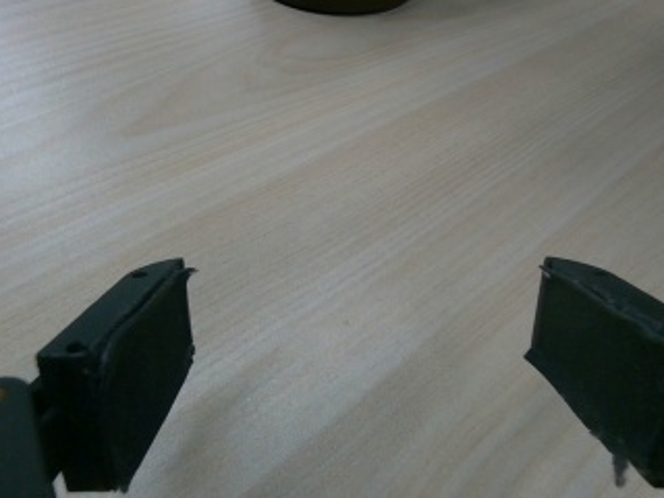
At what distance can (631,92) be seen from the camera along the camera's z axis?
0.232 meters

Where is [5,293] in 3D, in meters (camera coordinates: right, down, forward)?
(-0.094, 0.013, 0.128)

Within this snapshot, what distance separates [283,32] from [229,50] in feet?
0.110

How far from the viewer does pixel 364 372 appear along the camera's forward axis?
125mm

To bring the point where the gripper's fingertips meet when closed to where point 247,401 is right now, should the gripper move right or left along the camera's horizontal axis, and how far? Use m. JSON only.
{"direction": "left", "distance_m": 0.030}

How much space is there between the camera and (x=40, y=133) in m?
0.170

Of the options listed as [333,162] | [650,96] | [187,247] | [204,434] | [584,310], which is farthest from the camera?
[650,96]

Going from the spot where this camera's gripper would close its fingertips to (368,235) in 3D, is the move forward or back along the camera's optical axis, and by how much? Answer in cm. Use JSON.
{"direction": "forward", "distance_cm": 4.2}

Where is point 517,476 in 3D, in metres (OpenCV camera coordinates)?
(0.047, 0.057, 0.113)

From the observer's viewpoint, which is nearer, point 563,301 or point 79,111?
point 563,301

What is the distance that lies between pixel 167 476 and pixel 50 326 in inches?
2.13

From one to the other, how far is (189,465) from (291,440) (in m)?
0.025

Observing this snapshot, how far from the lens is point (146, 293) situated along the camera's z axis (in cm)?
7.7

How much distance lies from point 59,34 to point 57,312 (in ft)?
0.517

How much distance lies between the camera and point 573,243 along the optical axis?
0.163 metres

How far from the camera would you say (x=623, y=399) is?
0.239ft

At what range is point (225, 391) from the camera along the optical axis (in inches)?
4.65

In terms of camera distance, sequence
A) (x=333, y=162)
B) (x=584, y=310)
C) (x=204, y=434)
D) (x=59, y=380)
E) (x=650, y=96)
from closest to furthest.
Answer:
(x=59, y=380) < (x=584, y=310) < (x=204, y=434) < (x=333, y=162) < (x=650, y=96)

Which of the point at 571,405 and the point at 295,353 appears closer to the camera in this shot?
the point at 571,405

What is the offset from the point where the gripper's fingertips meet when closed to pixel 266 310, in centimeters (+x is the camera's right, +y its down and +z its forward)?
(-2.8, 1.1, 2.0)

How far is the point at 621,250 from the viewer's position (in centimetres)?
16.4

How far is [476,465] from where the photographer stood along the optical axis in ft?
0.371

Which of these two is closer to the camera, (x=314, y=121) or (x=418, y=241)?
(x=418, y=241)

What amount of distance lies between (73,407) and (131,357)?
0.034 ft

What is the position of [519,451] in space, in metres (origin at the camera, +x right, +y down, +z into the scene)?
(0.049, 0.052, 0.117)

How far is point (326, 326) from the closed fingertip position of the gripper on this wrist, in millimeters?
27
